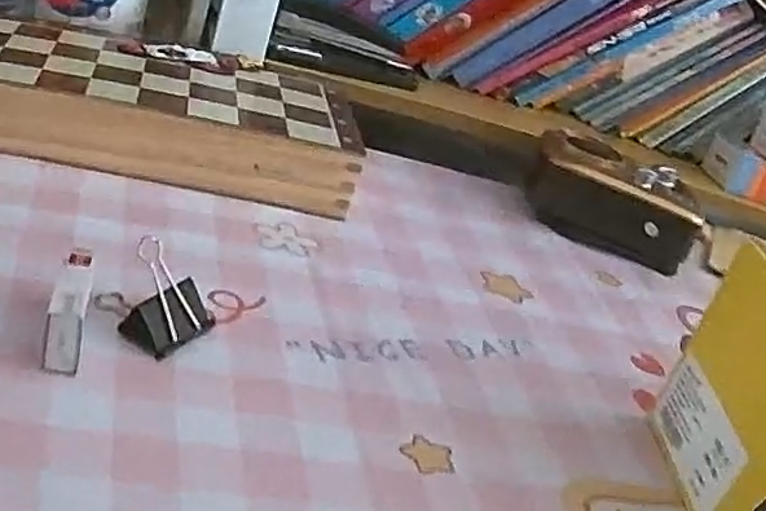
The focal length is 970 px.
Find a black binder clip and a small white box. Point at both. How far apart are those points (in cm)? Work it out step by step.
Black binder clip: at (172, 326), depth ≈ 43.7 cm
Small white box: at (69, 326), depth ≈ 39.5 cm
Gap across the image ≈ 3.9 cm
Depth gap = 43.7 - 39.5 = 4.2 cm
Total distance = √(gap across the image² + depth gap²) = √(3.9² + 4.2²) = 5.7 cm
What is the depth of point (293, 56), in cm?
71.8
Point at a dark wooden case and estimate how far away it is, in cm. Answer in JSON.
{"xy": [619, 203], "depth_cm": 67.4}
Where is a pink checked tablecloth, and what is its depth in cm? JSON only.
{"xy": [10, 456], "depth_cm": 35.9}
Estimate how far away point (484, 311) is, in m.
0.563
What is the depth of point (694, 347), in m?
0.475
